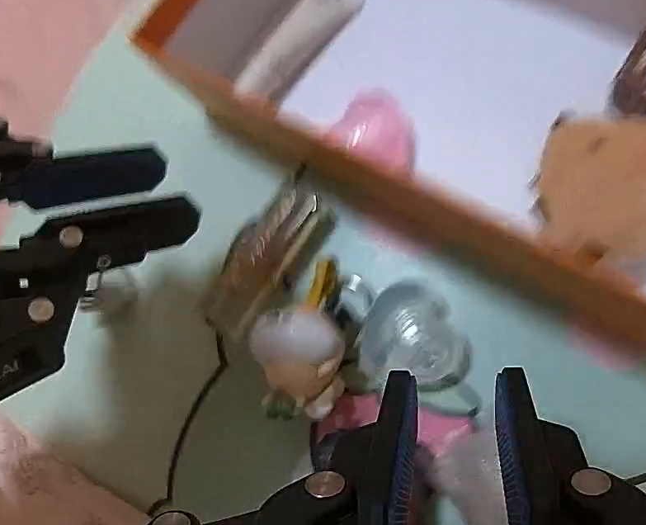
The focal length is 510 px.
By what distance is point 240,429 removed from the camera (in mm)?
204

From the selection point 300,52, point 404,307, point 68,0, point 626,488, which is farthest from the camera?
point 68,0

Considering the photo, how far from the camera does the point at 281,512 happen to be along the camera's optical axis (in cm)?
7.4

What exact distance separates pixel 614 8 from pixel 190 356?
0.238 m

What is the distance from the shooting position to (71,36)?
57.9cm

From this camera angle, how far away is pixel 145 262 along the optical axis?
24.2 centimetres

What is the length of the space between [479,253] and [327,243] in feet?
0.205

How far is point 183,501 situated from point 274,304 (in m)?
0.101

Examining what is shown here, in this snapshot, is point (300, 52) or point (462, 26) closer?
point (462, 26)

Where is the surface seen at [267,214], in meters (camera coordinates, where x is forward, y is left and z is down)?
(0.219, 0.024, -0.020)

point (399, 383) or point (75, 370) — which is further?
point (75, 370)

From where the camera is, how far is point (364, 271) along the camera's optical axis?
0.652 ft

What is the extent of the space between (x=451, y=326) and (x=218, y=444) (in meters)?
0.111

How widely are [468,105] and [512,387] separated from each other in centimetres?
13.7

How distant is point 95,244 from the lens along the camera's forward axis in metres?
0.134

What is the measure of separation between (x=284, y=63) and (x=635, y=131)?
0.535ft

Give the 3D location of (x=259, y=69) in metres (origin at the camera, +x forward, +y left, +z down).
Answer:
(0.240, 0.035, -0.094)

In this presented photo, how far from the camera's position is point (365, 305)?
195mm

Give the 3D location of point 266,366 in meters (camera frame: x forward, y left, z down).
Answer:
(0.172, 0.020, 0.035)

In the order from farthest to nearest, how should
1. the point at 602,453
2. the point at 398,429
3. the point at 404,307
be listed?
1. the point at 404,307
2. the point at 602,453
3. the point at 398,429

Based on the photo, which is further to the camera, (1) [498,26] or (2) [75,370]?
(2) [75,370]

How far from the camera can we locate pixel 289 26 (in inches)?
9.43

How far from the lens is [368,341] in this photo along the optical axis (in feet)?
0.628
